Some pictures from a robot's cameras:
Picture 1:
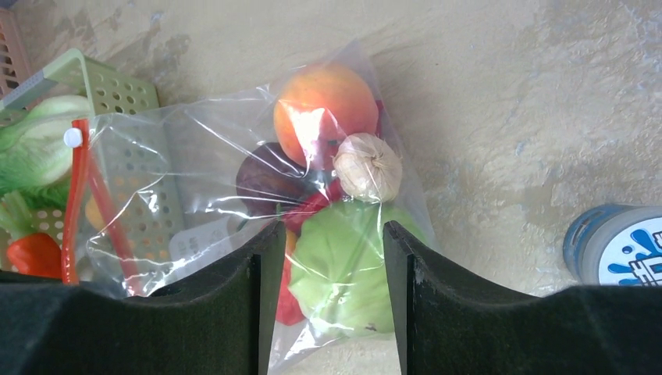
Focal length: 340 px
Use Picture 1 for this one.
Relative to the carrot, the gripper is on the right.
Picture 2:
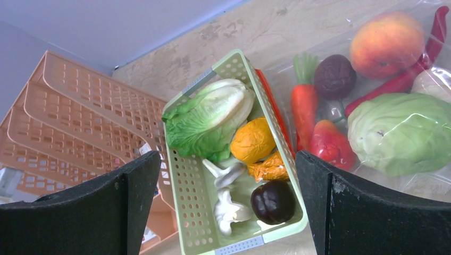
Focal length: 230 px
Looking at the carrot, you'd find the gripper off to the left in this shot.
